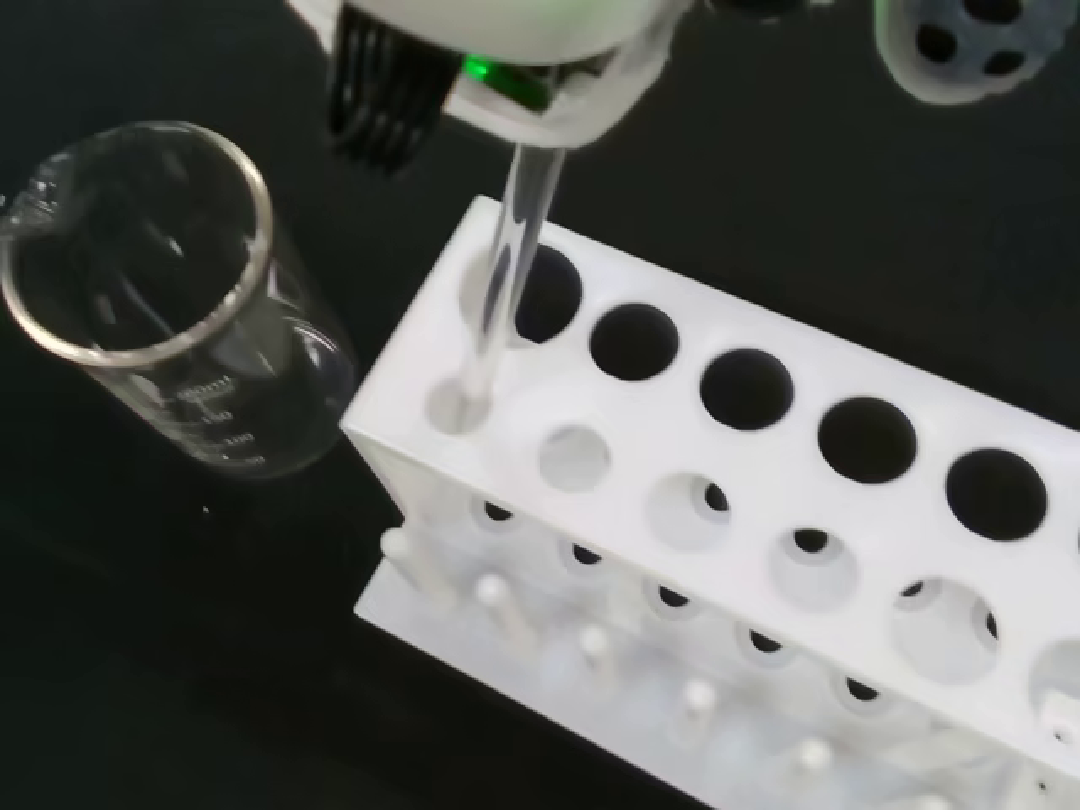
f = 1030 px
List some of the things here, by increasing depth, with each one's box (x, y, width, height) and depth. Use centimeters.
- white test tube rack: [343, 199, 737, 611]; 22.5 cm
- glass beaker: [0, 123, 358, 355]; 30.2 cm

